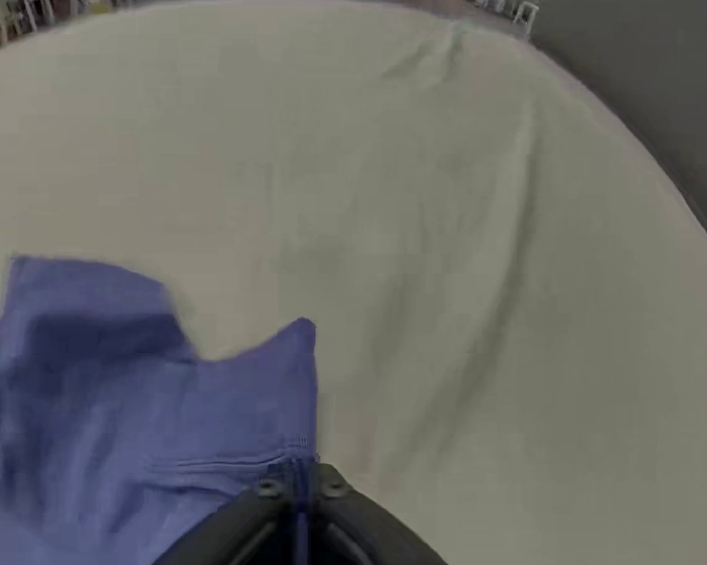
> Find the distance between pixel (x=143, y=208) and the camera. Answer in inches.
Roughly 9.2 in.
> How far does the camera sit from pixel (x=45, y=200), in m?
Roughly 0.229 m.
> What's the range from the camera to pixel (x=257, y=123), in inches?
Roughly 12.5 in.
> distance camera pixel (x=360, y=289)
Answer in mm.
Roughly 219 mm.
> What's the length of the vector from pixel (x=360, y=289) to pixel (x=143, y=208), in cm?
Roughly 17.4 cm.
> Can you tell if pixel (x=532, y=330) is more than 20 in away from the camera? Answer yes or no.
No.
